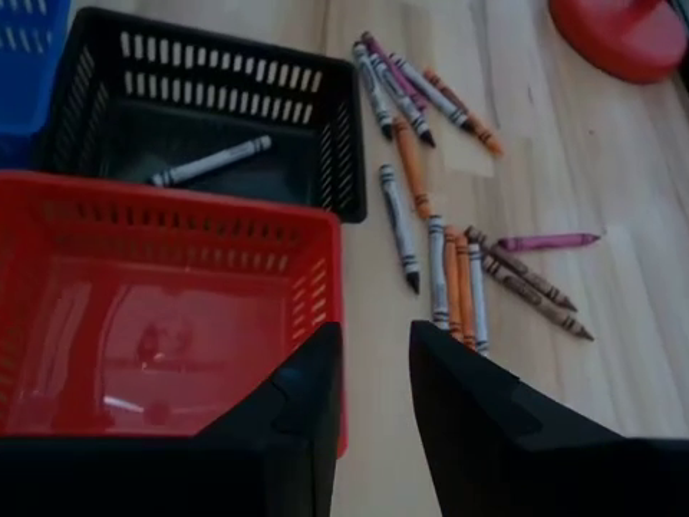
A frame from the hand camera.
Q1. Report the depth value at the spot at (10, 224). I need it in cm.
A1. Roughly 19.4 cm.

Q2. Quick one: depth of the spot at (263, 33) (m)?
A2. Roughly 0.345 m.

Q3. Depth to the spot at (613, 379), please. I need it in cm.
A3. Roughly 30.6 cm.

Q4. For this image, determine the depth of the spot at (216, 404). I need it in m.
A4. Roughly 0.224 m.

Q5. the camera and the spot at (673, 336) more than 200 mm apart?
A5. Yes.

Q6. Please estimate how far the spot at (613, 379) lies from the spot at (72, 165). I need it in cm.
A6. Roughly 34.4 cm.

